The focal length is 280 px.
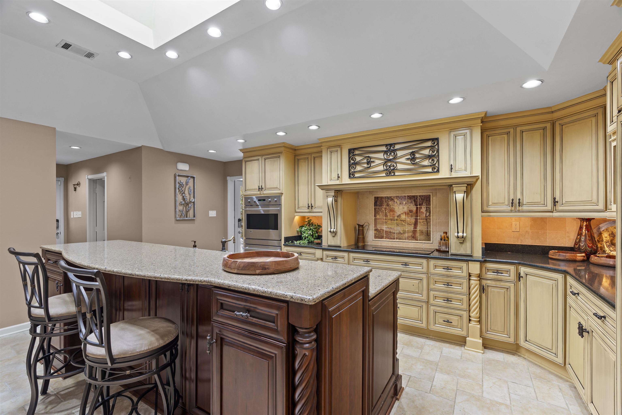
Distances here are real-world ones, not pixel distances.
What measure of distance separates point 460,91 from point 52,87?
14.5 ft

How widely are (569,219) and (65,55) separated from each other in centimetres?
567

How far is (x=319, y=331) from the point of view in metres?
1.18

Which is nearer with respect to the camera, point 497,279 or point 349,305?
point 349,305

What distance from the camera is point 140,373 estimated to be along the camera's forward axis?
76.2 inches

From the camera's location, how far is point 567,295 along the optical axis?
2346mm

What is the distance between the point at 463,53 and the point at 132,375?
3529 millimetres

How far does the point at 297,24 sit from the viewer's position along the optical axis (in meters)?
2.34

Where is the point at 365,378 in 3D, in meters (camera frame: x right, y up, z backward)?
(0.31, -0.98, -1.58)

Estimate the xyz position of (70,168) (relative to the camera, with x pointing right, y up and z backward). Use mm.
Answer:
(-5484, 894, -6293)

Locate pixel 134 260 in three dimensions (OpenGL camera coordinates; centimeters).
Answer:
(-124, -37, -194)

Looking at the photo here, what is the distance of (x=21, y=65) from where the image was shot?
289 cm

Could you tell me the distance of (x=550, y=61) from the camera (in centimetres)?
198

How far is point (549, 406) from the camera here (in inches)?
80.3

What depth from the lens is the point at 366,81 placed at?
258cm

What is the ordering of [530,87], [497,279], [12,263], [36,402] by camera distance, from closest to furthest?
[36,402], [530,87], [497,279], [12,263]

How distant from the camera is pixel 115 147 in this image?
4.75 metres

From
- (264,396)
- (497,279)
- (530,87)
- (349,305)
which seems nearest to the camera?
(264,396)

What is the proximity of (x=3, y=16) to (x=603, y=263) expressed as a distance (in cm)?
565

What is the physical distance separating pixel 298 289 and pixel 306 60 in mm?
2248

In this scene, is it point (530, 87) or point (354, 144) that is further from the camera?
point (354, 144)

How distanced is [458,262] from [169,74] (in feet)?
13.1
